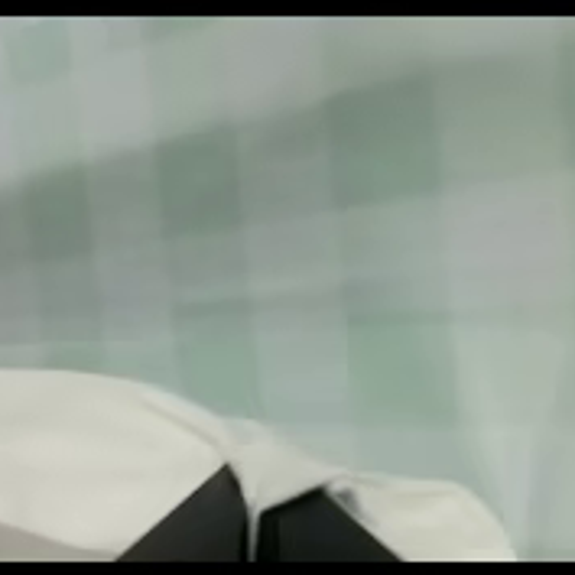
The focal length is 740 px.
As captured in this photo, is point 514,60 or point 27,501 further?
point 27,501

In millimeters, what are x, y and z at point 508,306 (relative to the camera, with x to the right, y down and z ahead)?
(73, 7, 252)

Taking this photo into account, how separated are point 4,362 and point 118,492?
92 mm

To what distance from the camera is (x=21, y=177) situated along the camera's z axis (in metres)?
0.350

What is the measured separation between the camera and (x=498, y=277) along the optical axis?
25.3 cm

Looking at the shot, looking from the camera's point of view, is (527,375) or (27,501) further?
(27,501)

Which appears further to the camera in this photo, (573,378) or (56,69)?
(56,69)

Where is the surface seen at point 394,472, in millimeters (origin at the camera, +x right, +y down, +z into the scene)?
(39, 68, 272)

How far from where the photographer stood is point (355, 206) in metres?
0.274

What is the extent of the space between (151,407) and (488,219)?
163mm

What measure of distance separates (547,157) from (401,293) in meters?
0.065

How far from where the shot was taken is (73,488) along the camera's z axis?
335mm

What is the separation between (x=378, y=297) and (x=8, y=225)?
0.190 m

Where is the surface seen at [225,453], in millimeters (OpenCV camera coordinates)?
(-26, 69, 304)

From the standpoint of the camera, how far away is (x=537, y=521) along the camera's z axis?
0.250m

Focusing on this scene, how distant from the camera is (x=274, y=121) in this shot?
288mm

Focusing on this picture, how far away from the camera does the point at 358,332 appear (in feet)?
0.904

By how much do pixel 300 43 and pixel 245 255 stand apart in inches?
3.20

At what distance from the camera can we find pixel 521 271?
24.9cm

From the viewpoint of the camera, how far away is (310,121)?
0.922ft

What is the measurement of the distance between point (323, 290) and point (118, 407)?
0.371 ft
